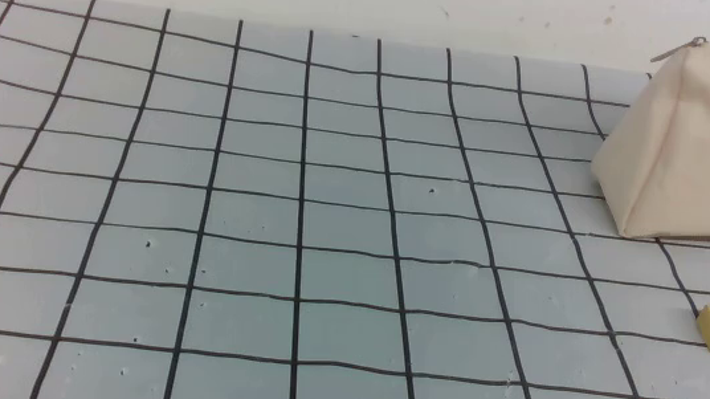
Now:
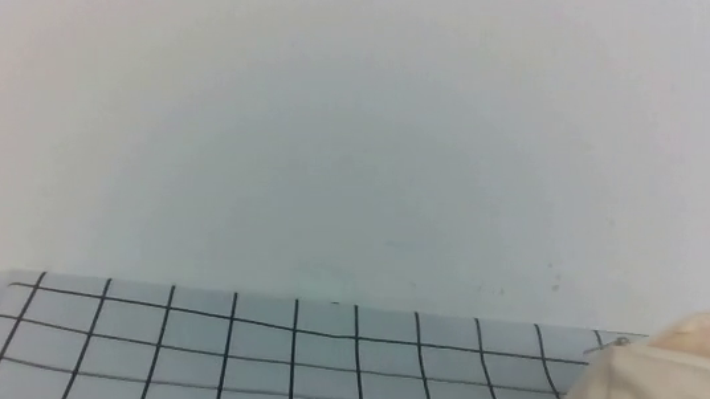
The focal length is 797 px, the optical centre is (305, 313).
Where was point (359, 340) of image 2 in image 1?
[382, 75]
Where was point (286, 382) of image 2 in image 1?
[299, 115]
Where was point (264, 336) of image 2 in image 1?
[273, 67]
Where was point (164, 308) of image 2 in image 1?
[159, 32]
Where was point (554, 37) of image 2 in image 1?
out of view
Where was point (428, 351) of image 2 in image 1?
[460, 90]
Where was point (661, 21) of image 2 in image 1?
out of view
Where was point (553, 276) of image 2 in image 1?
[608, 3]
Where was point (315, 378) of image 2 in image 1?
[332, 112]
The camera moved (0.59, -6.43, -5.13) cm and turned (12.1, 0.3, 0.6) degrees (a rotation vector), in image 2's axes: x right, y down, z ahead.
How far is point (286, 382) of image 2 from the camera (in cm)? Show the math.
In image 1: (299, 115)
Lens distortion: small
Corrected for the turn = (299, 115) rotated by (-12.1, -0.3, -0.6) degrees = (294, 287)
Shift in y = 287 - 382 = -95 px
Pixels from centre = 287 - 313 = -26 px
Depth = (focal length × move down - pixels from centre × move ahead) / shift = (797 × (-6.43) - (-26) × (-5.13)) / (-95) = (-5124.71 - 133.38) / (-95) = -5258.09 / (-95) = 55.3 cm
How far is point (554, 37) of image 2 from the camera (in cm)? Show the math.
In image 1: out of view, so can't triangulate
Depth ≈ 54.2 cm
